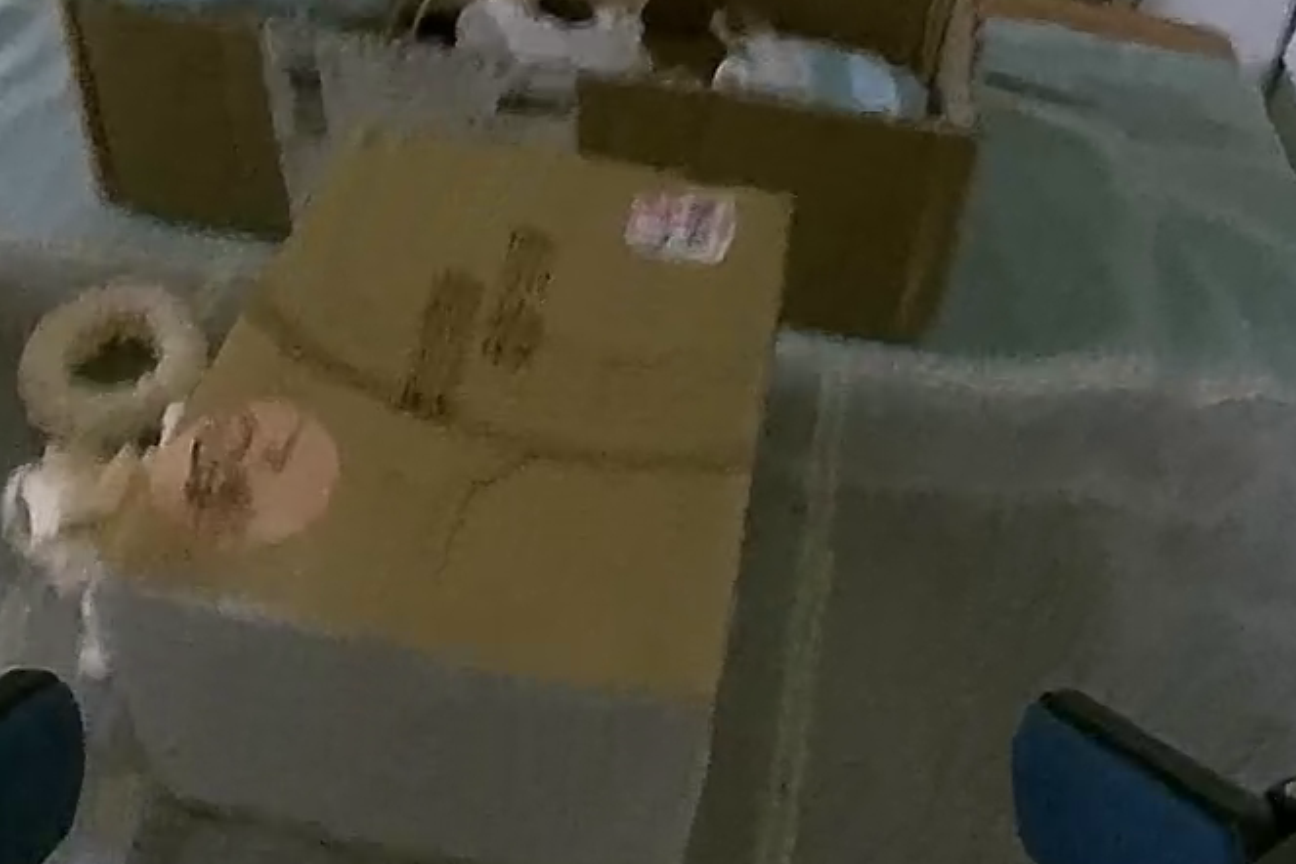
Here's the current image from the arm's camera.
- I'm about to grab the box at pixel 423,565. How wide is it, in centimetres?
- Roughly 9.2 cm.
